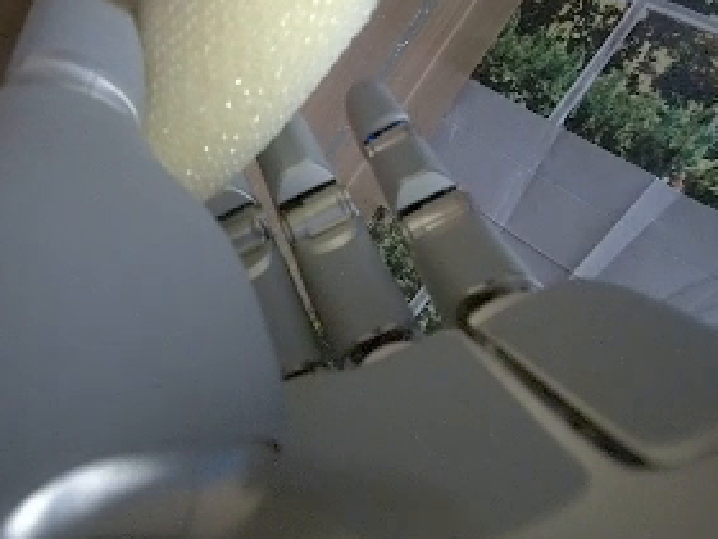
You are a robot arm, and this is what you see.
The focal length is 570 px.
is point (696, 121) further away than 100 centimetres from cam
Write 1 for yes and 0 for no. 0
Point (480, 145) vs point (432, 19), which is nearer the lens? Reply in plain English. Point (432, 19), it seems.
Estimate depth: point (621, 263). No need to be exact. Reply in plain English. 60 centimetres, roughly.
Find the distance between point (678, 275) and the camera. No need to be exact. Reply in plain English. Approximately 60 centimetres.
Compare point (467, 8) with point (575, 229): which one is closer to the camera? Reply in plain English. Point (467, 8) is in front.
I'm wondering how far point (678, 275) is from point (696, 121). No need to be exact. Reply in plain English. Approximately 13 centimetres.
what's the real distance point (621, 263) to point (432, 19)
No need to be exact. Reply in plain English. Close to 31 centimetres.
